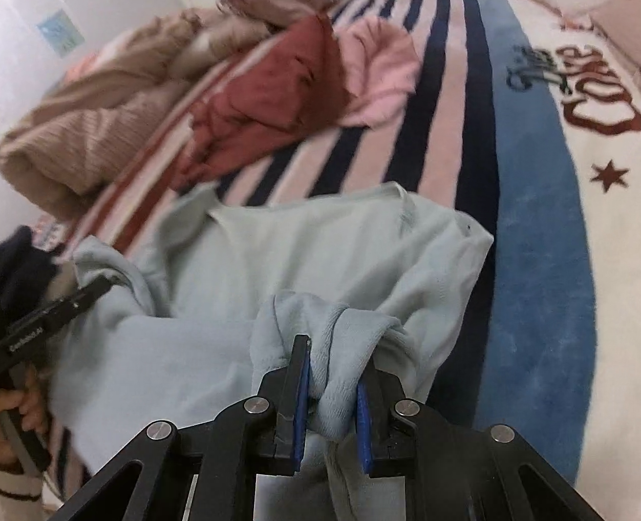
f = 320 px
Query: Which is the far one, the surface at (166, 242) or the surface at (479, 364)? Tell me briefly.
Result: That's the surface at (166, 242).
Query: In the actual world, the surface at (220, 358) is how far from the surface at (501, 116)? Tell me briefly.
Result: I'd say 30.7 centimeters.
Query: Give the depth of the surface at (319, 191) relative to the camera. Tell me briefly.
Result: It's about 27.4 centimeters away.
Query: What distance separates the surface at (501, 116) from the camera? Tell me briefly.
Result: Around 24.0 centimeters.
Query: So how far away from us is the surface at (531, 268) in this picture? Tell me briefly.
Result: It's roughly 16.0 centimeters from the lens.
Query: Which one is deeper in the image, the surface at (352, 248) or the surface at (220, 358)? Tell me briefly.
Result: The surface at (352, 248) is more distant.
